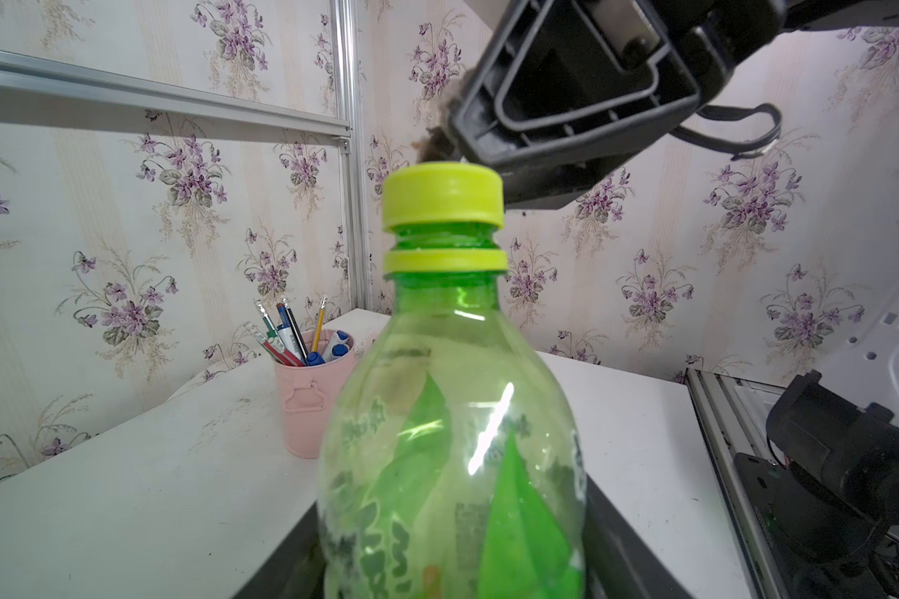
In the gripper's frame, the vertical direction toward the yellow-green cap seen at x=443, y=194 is up.
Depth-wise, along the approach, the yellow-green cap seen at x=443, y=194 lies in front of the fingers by 1.2 centimeters.
